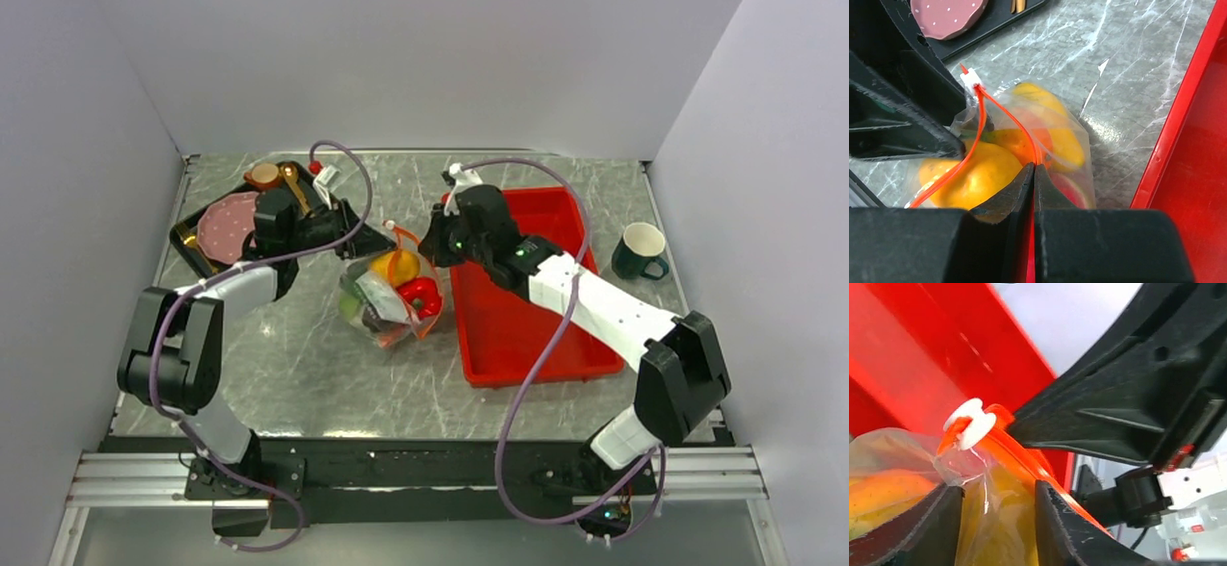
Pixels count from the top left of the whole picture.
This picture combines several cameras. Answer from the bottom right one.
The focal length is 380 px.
Only counting the approach direction, the slider near (968,422) is forward of the fingertip plane by 0.025 m.
From the hand's current position, the slider near (968,422) is to the left.
